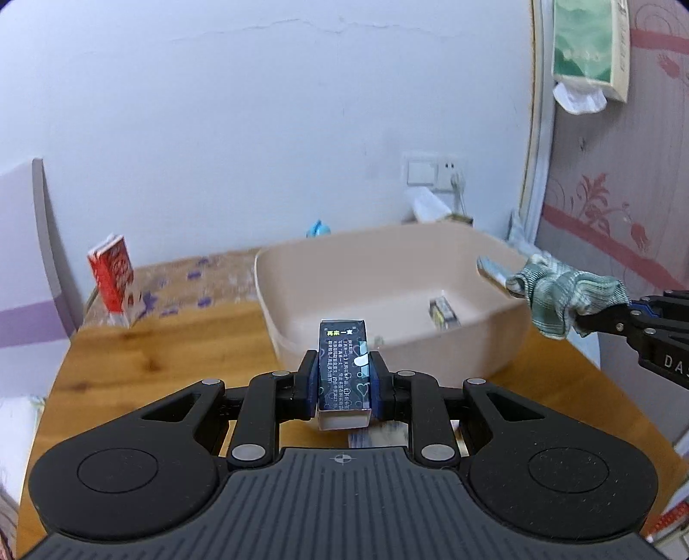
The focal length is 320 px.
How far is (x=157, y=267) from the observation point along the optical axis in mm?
580

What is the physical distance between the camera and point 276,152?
0.576 m

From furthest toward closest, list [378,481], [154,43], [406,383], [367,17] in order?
1. [367,17]
2. [154,43]
3. [406,383]
4. [378,481]

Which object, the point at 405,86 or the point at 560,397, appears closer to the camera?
the point at 560,397

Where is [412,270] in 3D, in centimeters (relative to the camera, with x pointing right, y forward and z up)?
(9.9, 45.9, 1.7)

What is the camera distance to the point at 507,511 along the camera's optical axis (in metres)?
0.040

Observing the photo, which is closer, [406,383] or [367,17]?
[406,383]

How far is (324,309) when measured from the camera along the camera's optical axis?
17.20 inches

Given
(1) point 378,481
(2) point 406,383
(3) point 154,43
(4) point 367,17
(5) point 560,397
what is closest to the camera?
(1) point 378,481

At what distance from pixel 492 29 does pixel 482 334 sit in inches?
29.64

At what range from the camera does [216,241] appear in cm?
62.7

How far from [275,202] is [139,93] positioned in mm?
367

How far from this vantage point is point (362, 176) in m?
0.652

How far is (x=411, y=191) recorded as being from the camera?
63.5 centimetres

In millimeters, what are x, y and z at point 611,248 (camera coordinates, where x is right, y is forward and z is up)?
(632, 560, 80)

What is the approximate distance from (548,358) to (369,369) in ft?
1.162

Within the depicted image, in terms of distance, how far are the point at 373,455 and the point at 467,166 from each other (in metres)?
0.780

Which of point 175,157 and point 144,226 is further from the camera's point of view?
point 144,226

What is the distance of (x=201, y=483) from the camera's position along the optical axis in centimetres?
4.8

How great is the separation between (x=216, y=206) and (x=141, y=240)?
181 millimetres

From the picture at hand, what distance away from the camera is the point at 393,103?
58.7 cm

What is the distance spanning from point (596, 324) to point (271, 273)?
1.083 ft

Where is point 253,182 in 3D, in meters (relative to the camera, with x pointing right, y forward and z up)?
(-0.177, 0.592, 0.197)
